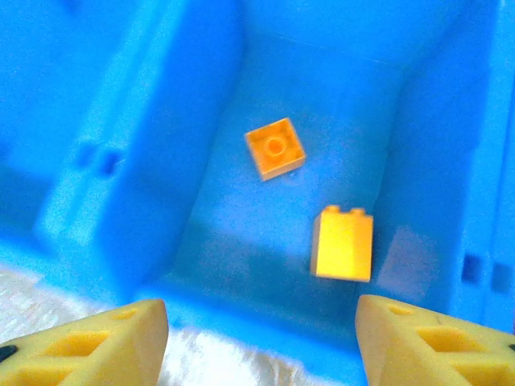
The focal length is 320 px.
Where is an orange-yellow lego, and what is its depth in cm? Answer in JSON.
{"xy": [274, 144], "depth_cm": 22.1}
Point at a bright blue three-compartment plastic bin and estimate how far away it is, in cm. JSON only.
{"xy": [134, 197], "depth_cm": 13.9}
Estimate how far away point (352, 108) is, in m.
0.240
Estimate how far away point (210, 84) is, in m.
0.194
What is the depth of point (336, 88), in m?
0.243
